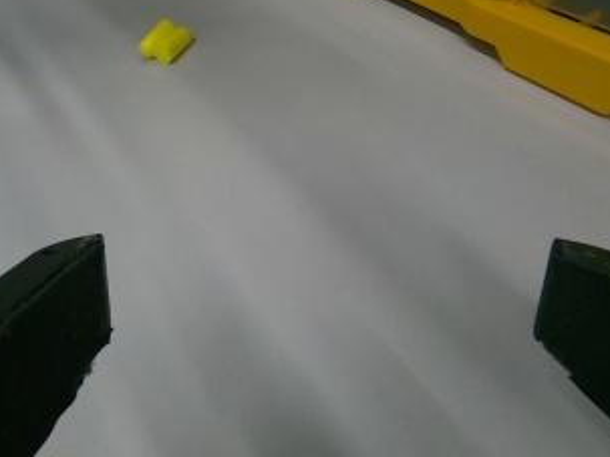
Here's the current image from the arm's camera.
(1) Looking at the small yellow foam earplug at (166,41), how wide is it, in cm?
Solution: 2.5
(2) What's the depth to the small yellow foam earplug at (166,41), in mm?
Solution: 241
